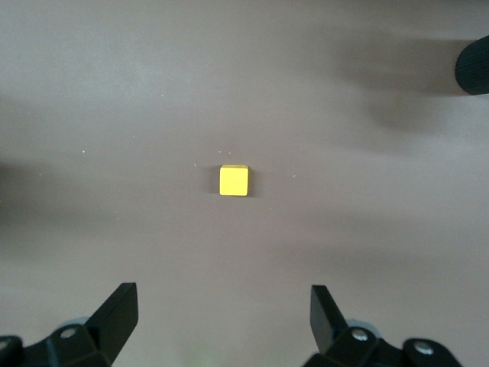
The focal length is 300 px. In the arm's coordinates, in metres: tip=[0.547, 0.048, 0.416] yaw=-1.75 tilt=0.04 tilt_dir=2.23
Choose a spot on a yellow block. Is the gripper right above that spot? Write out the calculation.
Yellow block: at (233, 183)
Where the gripper would land: (244, 187)
Offset right in the image ≈ -0.020 m
Offset up in the image ≈ 0.006 m
Image right, in the arm's axes = (cos(yaw), sin(yaw)) = (cos(-1.75), sin(-1.75)) = (-0.178, -0.984)
Image up, in the arm's axes = (-sin(yaw), cos(yaw)) = (0.984, -0.178)
Move = offset right × image right + offset up × image up = -0.020 × (-0.178, -0.984) + 0.006 × (0.984, -0.178) = (0.009, 0.019) m
New position = tip + move = (0.547, 0.048) + (0.009, 0.019) = (0.556, 0.067) m
Length of the move = √(0.009² + 0.019²) = 0.021 m
Lined up (within 0.02 m)? 0.021 ≥ 0.02, so no
